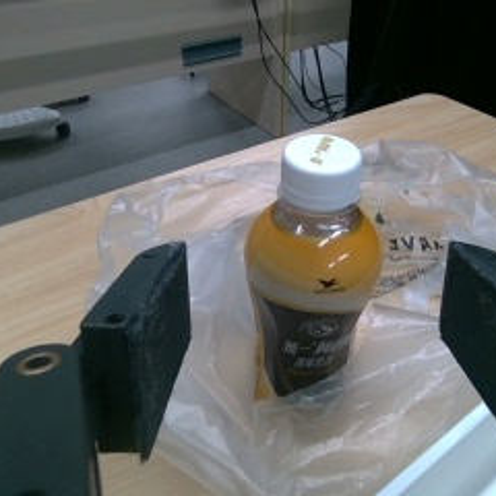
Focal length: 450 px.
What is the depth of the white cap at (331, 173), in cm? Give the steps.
Physical size ≈ 2.8 cm
Edge pixels: (282, 173), (360, 173)
Apparent size = 360 - 282 = 78 px
Distance from the camera = focal length × physical size / apparent size = 450 × 2.8 / 78 = 16.2 cm
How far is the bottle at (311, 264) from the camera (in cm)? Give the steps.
Physical size ≈ 5.4 cm
Edge pixels: (247, 269), (381, 259)
Apparent size = √((381 - 247)² + (269 - 259)²) = 134 px
Distance from the camera = focal length × physical size / apparent size = 450 × 5.4 / 134 = 18.1 cm
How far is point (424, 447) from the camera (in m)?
0.171
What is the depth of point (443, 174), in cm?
32.1
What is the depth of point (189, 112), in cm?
195.7
